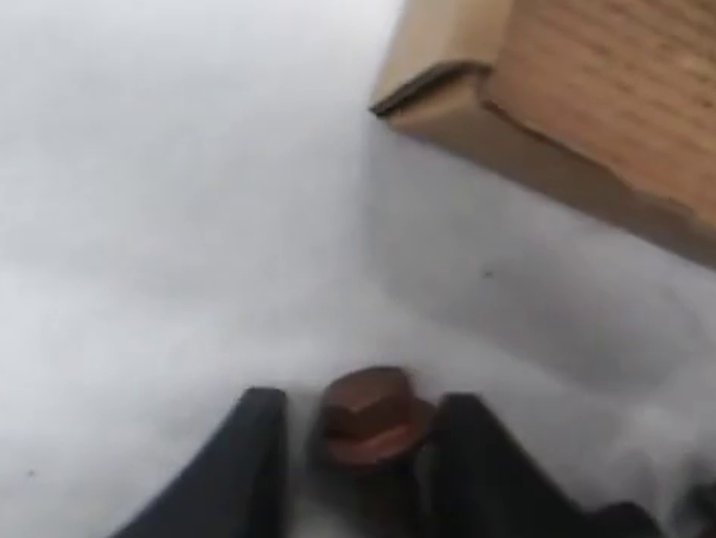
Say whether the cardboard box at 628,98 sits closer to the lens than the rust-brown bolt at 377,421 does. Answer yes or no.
no

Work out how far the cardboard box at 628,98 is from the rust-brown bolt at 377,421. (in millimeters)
It comes to 75 mm.

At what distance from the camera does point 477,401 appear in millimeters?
I'd estimate 114 mm.

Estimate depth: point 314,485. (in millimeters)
Point 314,485 sits about 125 mm away.

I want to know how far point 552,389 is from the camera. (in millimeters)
Approximately 137 mm.

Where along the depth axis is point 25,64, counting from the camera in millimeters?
Around 111 mm.

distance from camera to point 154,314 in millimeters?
Roughly 118 mm from the viewpoint.

